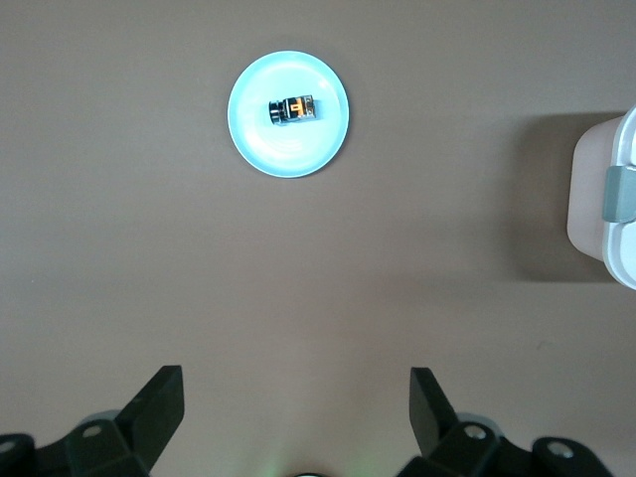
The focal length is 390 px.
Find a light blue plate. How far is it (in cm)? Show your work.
Position in the image: (288, 150)
Edges: (288, 51), (288, 177)
Size in the image = 177 − 51 = 126 px
Real size ≈ 18.6 cm
Distance = focal length × real size ÷ size in the image = 390 × 18.6 ÷ 126 = 57.6 cm
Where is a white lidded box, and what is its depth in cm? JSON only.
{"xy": [607, 214], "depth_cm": 44.6}
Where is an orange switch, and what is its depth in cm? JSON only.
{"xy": [294, 108], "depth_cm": 56.3}
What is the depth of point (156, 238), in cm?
64.8
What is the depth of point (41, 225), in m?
0.660
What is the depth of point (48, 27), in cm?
60.5
